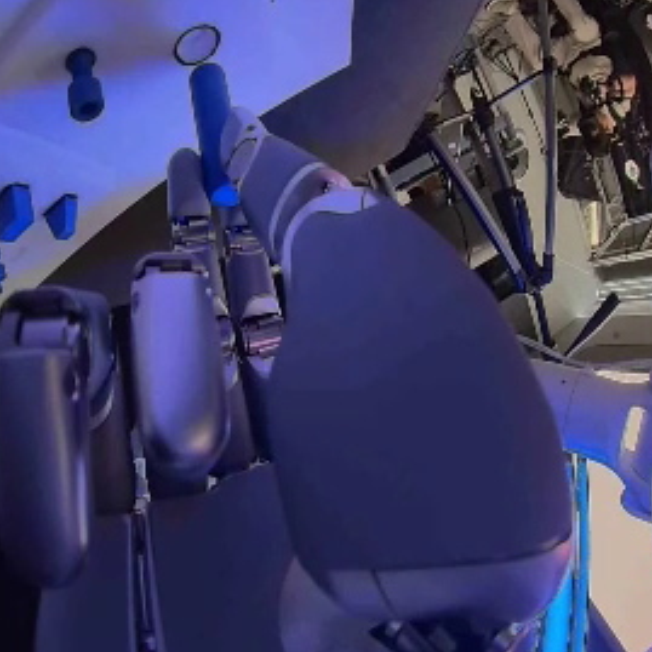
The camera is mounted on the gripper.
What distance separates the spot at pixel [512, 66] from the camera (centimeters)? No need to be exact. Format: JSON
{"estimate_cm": 204}
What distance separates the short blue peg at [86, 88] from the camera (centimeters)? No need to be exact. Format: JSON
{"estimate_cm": 8}
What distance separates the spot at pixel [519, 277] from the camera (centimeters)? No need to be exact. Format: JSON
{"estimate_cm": 60}
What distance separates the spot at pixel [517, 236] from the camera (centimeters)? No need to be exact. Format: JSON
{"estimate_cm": 58}
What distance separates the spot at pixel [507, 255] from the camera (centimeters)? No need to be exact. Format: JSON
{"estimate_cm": 58}
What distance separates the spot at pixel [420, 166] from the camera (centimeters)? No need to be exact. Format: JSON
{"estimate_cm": 119}
